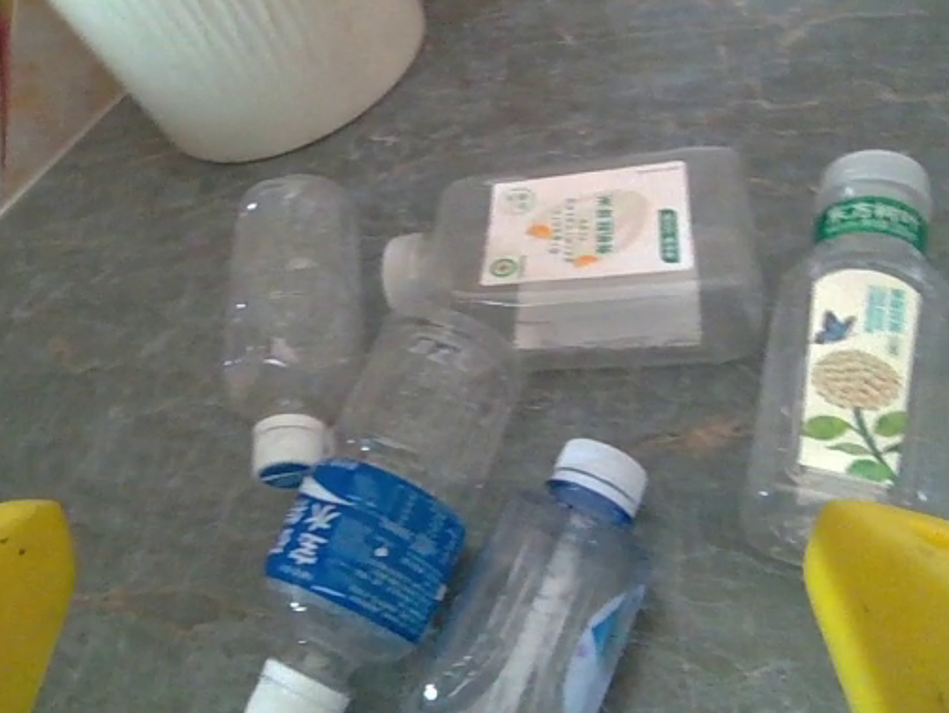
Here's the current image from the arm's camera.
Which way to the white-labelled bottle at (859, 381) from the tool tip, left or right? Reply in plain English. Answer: Should be right.
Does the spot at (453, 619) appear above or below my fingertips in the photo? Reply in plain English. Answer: The spot at (453, 619) appears below the fingertips in the photo.
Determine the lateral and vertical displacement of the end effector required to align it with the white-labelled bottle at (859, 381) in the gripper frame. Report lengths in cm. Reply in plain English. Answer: The gripper should go 13.3 centimetres right and 6.4 centimetres down.
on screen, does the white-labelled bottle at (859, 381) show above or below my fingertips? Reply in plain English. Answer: In the photo, the white-labelled bottle at (859, 381) is above the fingertips.
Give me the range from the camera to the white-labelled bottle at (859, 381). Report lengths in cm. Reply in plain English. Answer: Its depth is about 23.1 centimetres.
